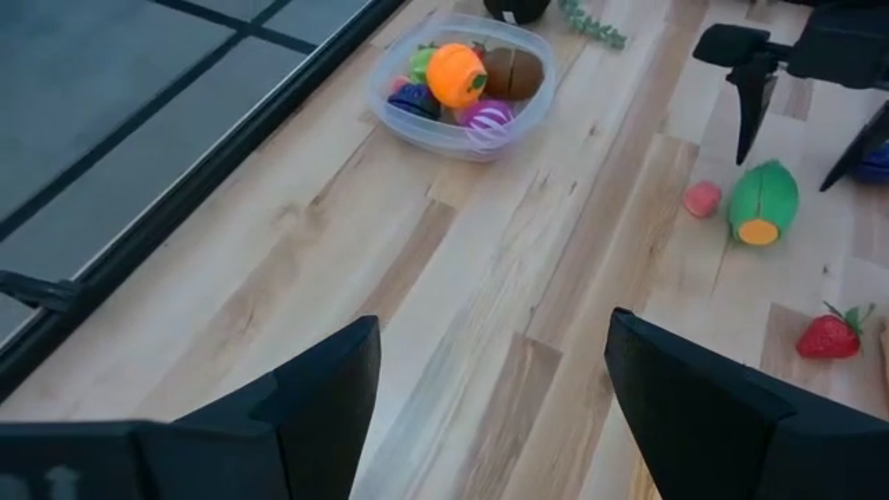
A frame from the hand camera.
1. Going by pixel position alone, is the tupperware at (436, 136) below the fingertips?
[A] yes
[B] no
B
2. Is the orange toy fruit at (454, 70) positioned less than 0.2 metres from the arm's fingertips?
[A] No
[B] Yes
A
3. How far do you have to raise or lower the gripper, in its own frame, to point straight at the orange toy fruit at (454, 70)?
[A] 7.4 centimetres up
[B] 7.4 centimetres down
A
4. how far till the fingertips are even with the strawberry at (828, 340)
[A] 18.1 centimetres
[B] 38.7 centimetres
A
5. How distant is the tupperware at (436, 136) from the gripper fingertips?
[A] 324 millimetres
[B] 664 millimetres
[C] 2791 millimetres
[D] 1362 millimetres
A
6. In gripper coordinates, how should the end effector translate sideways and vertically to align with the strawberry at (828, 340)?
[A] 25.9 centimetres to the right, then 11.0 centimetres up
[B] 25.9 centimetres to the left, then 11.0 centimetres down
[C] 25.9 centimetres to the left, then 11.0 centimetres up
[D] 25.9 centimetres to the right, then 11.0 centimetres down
D
